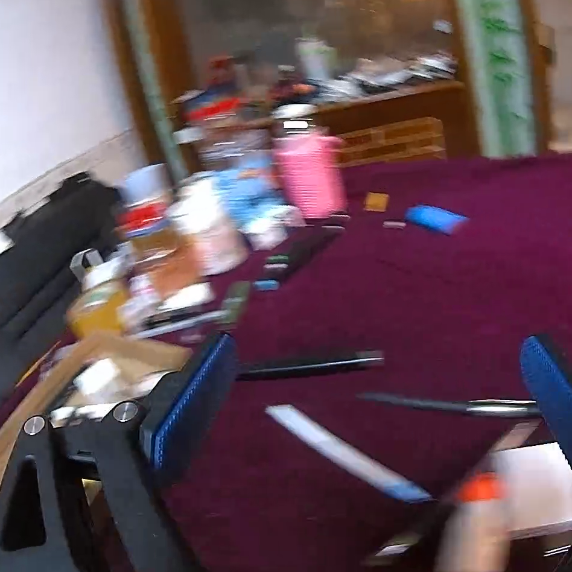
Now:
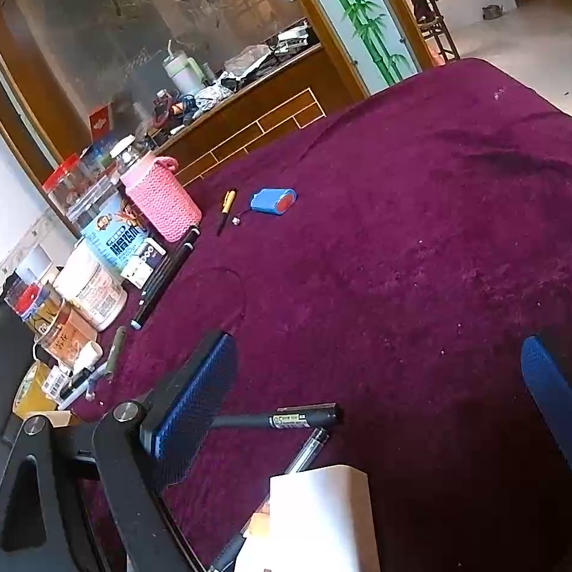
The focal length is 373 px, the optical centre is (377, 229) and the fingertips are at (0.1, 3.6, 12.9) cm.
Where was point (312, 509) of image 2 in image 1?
[546, 476]
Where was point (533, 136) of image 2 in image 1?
out of view
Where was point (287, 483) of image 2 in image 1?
[520, 455]
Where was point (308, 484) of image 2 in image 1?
[542, 456]
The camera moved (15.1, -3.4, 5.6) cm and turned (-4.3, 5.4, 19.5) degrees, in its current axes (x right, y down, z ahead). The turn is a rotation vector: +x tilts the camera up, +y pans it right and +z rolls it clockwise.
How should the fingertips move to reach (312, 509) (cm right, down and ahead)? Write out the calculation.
Same point in image 1: (546, 476)
Lens distortion: too large to triangulate
Depth by eye ≈ 12.8 cm
Right of the camera ≈ -2.9 cm
Down from the camera ≈ 12.3 cm
Offset = (right, down, depth) − fingertips = (-2.9, 12.3, 12.8) − (0.1, 3.6, 12.9) = (-3.0, 8.7, -0.1) cm
Between the fingers? no
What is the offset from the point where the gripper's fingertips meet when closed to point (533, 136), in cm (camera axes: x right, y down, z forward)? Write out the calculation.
Same point in image 1: out of view, so can't triangulate
Depth by eye ≈ 30.1 cm
Right of the camera ≈ 13.7 cm
Down from the camera ≈ -8.3 cm
Offset = (right, down, depth) − fingertips = (13.7, -8.3, 30.1) − (0.1, 3.6, 12.9) = (13.6, -11.9, 17.2) cm
Between the fingers? no
